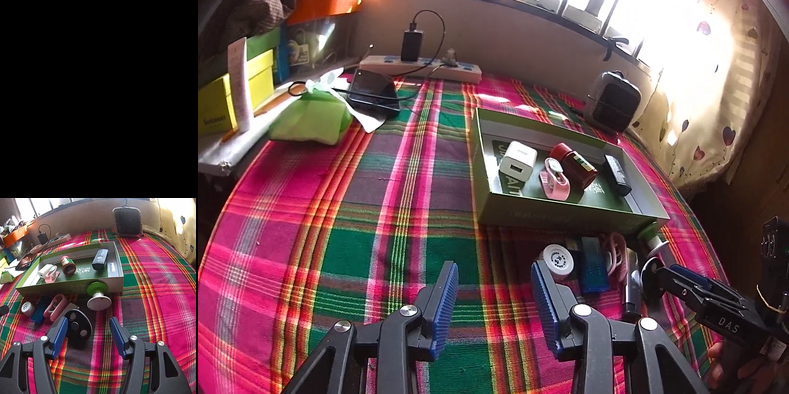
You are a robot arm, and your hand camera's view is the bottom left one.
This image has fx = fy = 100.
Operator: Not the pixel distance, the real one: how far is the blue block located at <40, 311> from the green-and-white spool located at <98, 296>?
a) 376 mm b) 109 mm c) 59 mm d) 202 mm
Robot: b)
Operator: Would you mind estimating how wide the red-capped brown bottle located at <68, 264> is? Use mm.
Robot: 29 mm
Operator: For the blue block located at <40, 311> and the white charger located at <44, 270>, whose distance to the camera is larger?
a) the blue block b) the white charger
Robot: b)
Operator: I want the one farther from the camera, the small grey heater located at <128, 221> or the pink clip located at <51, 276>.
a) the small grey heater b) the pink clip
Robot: a)
